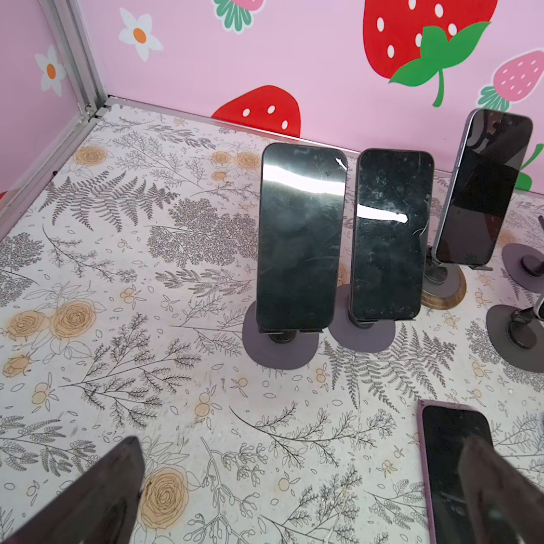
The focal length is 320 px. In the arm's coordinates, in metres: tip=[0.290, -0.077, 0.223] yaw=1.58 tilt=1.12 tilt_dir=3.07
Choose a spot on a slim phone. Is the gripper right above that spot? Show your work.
Slim phone: pixel (302, 191)
Where the gripper would land: (258, 507)
Gap right in the image ~ 0.014 m
Gap up in the image ~ 0.191 m
Image right, in the arm's axes = (cos(yaw), sin(yaw)) = (cos(1.58), sin(1.58)) = (-0.009, 1.000)
Image up, in the arm's axes = (-sin(yaw), cos(yaw)) = (-1.000, -0.009)
Move = gap right * image right + gap up * image up = 0.014 * (-0.009, 1.000) + 0.191 * (-1.000, -0.009) = (-0.191, 0.012) m
Target = tip + move = (0.290, -0.077) + (-0.191, 0.012) = (0.099, -0.065) m
Length of the move = sqrt((-0.191)**2 + 0.012**2) = 0.191 m
Lined up (within 0.02 m)? 0.191 >= 0.02, so no
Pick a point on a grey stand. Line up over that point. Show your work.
Grey stand: pixel (280, 356)
Where the gripper would land: (258, 507)
Gap right in the image ~ 0.013 m
Gap up in the image ~ 0.120 m
Image right, in the arm's axes = (cos(yaw), sin(yaw)) = (cos(1.58), sin(1.58)) = (-0.009, 1.000)
Image up, in the arm's axes = (-sin(yaw), cos(yaw)) = (-1.000, -0.009)
Move = gap right * image right + gap up * image up = 0.013 * (-0.009, 1.000) + 0.120 * (-1.000, -0.009) = (-0.120, 0.012) m
Target = tip + move = (0.290, -0.077) + (-0.120, 0.012) = (0.170, -0.065) m
Length of the move = sqrt((-0.120)**2 + 0.012**2) = 0.121 m
Lined up to begin with (within 0.02 m)? 0.121 >= 0.02, so no
